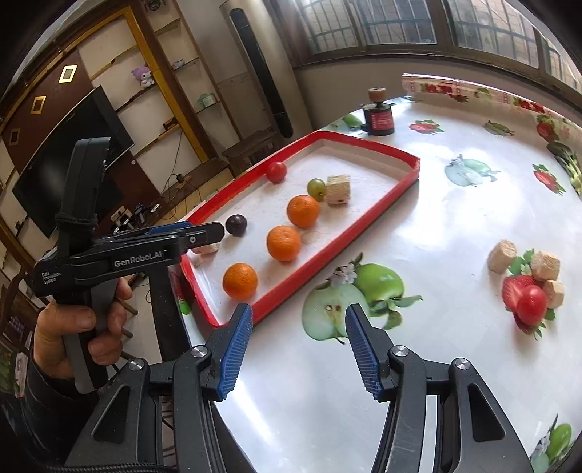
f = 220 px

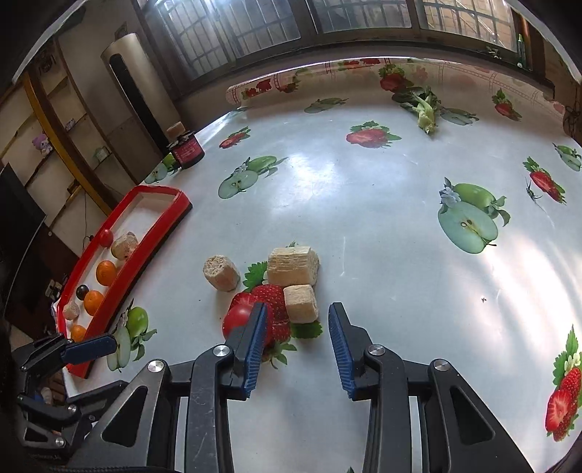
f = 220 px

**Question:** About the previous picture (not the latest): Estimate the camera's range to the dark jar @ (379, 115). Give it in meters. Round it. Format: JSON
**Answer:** {"estimate_m": 0.33}

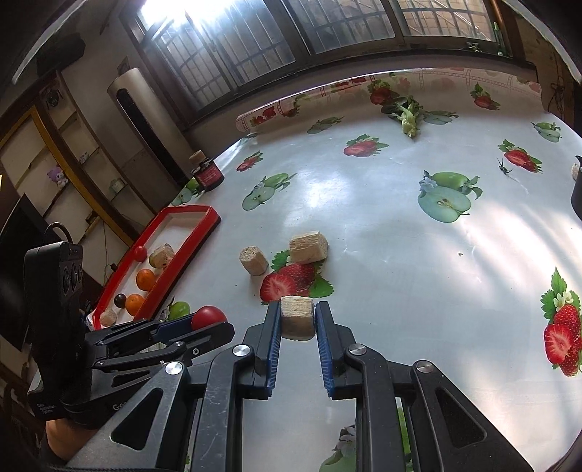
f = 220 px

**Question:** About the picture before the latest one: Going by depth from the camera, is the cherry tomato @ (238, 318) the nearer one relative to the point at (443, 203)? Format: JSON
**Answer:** {"estimate": true}

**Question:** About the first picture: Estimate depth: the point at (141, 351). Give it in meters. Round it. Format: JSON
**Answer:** {"estimate_m": 1.14}

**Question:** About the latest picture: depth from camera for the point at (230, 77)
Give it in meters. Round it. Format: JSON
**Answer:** {"estimate_m": 1.30}

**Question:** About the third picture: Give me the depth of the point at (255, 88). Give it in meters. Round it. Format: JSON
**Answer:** {"estimate_m": 1.34}

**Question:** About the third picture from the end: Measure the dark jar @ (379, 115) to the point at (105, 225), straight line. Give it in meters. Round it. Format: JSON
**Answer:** {"estimate_m": 2.25}

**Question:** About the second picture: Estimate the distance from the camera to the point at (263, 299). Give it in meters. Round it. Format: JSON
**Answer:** {"estimate_m": 0.17}

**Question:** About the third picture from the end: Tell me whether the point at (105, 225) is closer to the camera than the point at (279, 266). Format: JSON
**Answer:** {"estimate": false}

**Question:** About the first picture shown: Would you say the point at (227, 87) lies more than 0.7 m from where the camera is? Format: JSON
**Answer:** {"estimate": true}

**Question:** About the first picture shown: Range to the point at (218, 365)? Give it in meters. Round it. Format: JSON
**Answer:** {"estimate_m": 0.07}

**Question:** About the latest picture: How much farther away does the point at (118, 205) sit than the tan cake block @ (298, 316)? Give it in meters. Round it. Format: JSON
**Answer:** {"estimate_m": 1.45}

